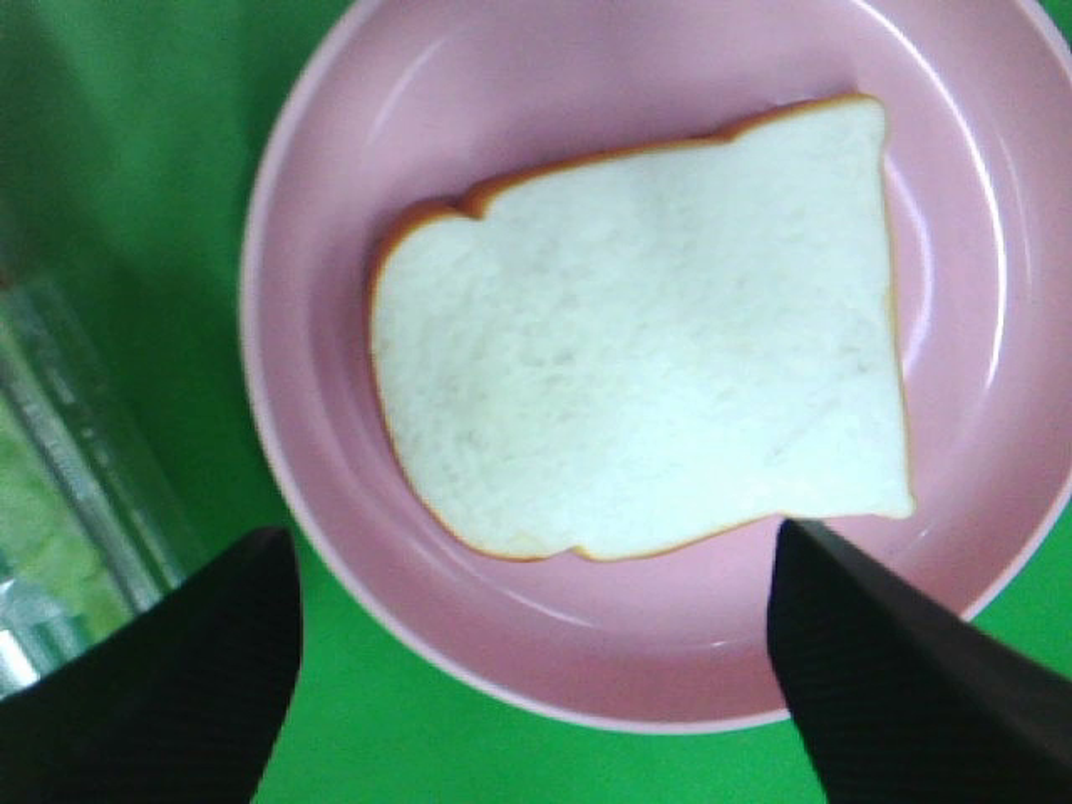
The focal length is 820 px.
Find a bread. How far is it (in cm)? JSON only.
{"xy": [633, 352], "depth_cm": 19.8}
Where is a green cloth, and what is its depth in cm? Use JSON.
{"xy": [139, 104], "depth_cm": 20.0}
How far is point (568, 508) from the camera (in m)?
0.209
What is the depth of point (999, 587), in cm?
21.8
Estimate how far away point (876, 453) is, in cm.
21.3
